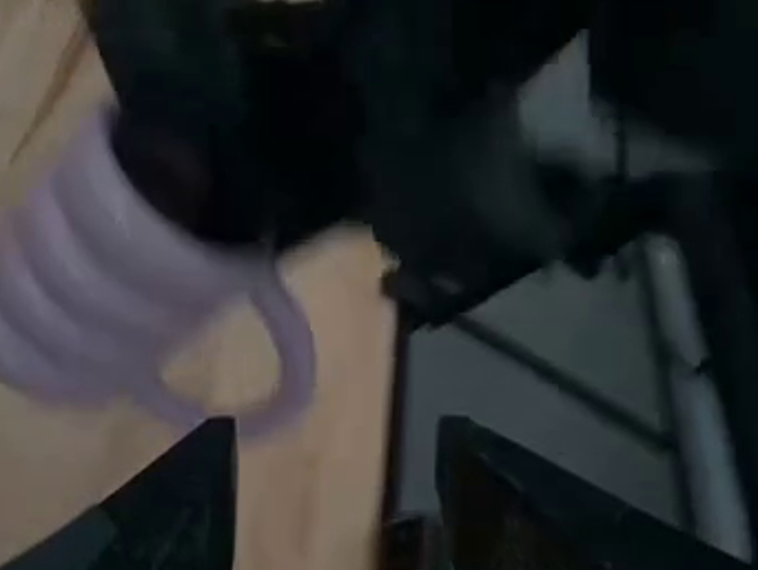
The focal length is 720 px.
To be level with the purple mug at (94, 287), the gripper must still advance 0.125m.
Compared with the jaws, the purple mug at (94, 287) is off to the left.
